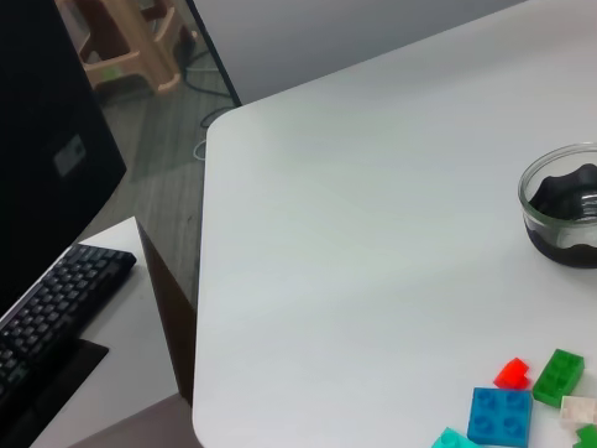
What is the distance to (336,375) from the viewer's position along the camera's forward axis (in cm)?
47.8

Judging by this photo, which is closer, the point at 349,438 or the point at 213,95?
the point at 349,438

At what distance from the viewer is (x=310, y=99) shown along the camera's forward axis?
0.737m

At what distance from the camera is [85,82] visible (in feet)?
2.928

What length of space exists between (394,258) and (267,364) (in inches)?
4.66

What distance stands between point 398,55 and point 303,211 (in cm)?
21.8

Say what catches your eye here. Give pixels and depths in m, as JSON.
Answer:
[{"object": "keyboard", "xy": [14, 339], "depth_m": 0.904}, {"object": "teacup", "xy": [584, 206], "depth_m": 0.492}]

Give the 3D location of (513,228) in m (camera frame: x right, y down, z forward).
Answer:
(0.147, 0.003, 0.514)

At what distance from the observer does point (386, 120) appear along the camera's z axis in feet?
2.182

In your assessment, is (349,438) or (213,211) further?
(213,211)

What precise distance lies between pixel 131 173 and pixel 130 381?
1401 mm

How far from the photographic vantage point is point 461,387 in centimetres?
43.8

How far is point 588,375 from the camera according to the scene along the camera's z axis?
41.4 cm

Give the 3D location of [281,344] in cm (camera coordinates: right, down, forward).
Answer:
(-1.2, 8.3, 51.6)

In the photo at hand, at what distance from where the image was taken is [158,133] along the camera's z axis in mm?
2283

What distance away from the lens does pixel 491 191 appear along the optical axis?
1.804 ft

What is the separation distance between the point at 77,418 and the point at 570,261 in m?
0.572

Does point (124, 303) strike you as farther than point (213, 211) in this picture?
Yes
